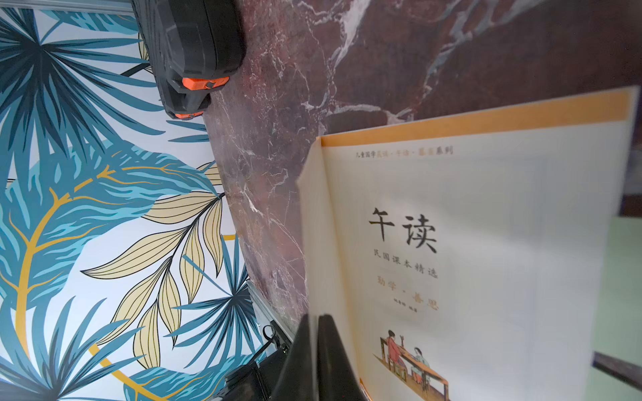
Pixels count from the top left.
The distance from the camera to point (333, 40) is 15 centimeters.
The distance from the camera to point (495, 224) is 10 centimeters.
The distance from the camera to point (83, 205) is 51 centimeters.
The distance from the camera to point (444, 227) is 12 centimeters.
